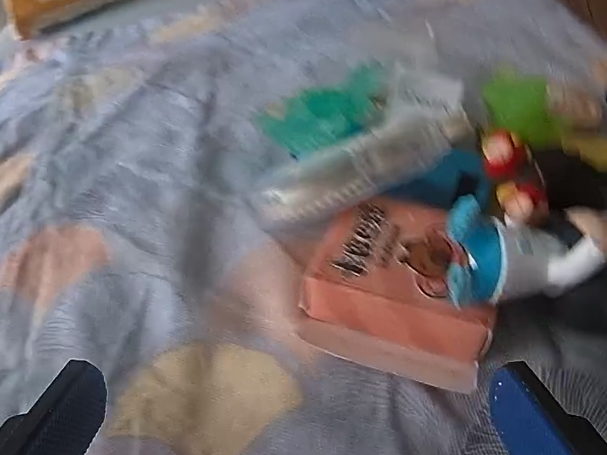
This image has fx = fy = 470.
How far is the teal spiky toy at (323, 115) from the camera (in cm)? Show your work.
Real span ≈ 5.0 cm
Edges: (270, 138), (383, 90)
Span in pixels = √((383 - 270)² + (138 - 90)²) = 123 px
Depth = focal length × real span / span in pixels = 470 × 5.0 / 123 = 19.1 cm
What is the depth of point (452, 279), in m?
0.117
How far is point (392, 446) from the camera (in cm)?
11.7
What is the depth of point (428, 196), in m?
0.166
